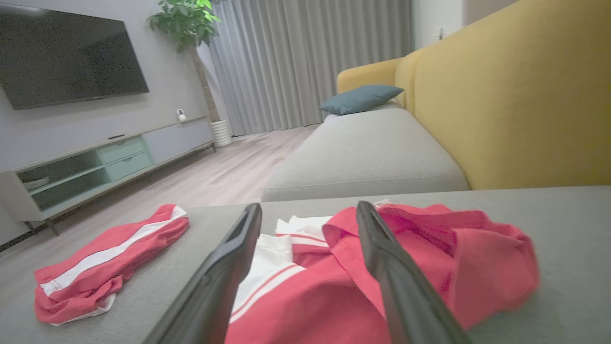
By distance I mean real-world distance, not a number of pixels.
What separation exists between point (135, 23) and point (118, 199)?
2.025 meters

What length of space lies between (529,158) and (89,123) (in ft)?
9.675

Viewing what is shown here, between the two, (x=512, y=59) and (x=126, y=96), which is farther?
(x=126, y=96)

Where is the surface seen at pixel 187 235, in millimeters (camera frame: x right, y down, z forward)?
(-215, 80, 423)

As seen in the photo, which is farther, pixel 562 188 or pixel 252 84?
pixel 252 84

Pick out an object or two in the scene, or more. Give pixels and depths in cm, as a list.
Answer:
- crumpled garment (430, 257): 20.8 cm

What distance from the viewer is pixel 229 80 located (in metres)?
3.861

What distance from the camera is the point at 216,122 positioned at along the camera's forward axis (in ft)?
10.996

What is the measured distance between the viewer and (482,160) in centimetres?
52.1

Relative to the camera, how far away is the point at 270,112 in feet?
12.819

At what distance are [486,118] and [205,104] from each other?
12.243 feet

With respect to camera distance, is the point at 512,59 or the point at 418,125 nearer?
the point at 512,59

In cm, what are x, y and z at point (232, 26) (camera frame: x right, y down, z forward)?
(-110.9, -248.2, 350.2)

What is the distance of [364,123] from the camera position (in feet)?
3.688

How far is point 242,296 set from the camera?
0.241 meters

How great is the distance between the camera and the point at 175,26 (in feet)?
9.264

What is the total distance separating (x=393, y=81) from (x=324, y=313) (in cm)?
277.5

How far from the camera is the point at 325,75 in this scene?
348.4cm
